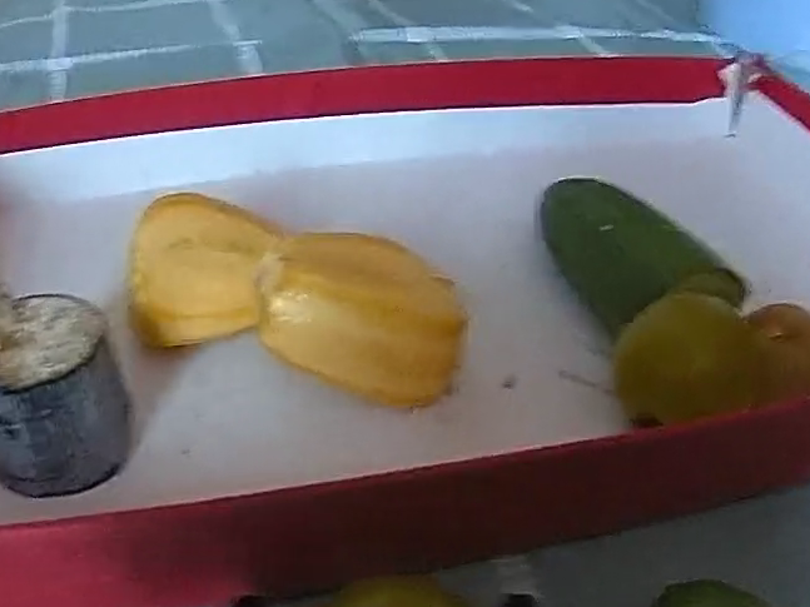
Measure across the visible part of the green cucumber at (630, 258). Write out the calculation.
Real span ≈ 3.3 cm
Opposite edges: (585, 305), (670, 219)
Span in pixels = √((670 - 585)² + (305 - 219)²) = 121 px
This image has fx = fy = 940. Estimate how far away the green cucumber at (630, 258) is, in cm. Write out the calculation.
Depth = focal length × real span / span in pixels = 940 × 3.3 / 121 = 25.6 cm
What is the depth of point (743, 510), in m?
0.203
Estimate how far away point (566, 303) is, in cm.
26.0
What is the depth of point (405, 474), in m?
0.160
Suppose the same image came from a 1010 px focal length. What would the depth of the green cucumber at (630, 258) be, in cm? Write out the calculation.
Depth = focal length × real span / span in pixels = 1010 × 3.3 / 121 = 27.5 cm
